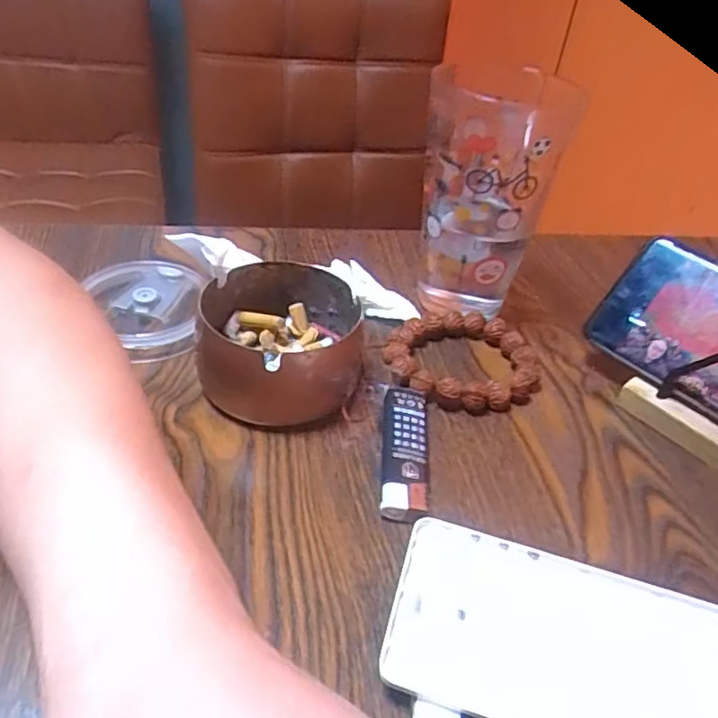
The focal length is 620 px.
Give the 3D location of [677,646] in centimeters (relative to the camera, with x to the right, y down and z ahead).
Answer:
(12.3, 11.1, 24.0)

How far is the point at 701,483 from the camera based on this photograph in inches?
12.73

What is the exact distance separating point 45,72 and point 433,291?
131.5 centimetres

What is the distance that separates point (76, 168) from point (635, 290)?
122.0 centimetres

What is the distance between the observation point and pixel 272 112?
112.3 centimetres

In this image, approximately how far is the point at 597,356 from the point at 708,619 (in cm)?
17.9

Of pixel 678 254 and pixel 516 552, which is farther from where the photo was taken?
pixel 678 254

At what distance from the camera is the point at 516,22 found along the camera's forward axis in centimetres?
102.8

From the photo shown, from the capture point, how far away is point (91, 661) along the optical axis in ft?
0.465

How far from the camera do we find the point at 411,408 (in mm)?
323

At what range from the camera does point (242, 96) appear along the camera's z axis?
1.096 meters

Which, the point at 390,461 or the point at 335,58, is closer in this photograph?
the point at 390,461

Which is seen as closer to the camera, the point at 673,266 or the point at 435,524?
the point at 435,524

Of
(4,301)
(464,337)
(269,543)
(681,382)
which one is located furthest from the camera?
(464,337)

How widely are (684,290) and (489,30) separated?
32.59 inches

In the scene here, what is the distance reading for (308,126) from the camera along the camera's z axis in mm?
1144

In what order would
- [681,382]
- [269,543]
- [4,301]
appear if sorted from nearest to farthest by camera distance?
1. [4,301]
2. [269,543]
3. [681,382]

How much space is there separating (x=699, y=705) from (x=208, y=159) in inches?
38.91

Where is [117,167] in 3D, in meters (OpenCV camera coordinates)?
(-0.490, -0.388, 1.261)

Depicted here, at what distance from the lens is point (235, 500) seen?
0.928ft

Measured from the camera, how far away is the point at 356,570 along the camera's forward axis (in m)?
0.260

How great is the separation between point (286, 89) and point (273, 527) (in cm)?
91.5

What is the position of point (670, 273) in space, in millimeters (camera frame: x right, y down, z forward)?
(181, -50, 362)
